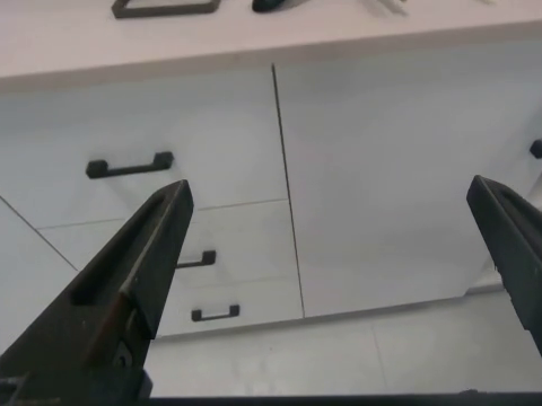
**Question:** Compare the depth of the white drawers located at (130, 169) and the spot at pixel (396, 271). Which is farther?
(A) the white drawers located at (130, 169)
(B) the spot at pixel (396, 271)
**Answer:** B

**Question:** Compare the depth of the spot at pixel (215, 254) and the spot at pixel (134, 139). Which is farther?
(A) the spot at pixel (215, 254)
(B) the spot at pixel (134, 139)
**Answer:** A

**Question:** Compare the depth of the spot at pixel (474, 139) and the spot at pixel (533, 259). Which is farther?
(A) the spot at pixel (474, 139)
(B) the spot at pixel (533, 259)
**Answer:** A

**Question:** Compare the depth of the spot at pixel (419, 308) and the spot at pixel (244, 204). Which is farther?
(A) the spot at pixel (419, 308)
(B) the spot at pixel (244, 204)
**Answer:** A

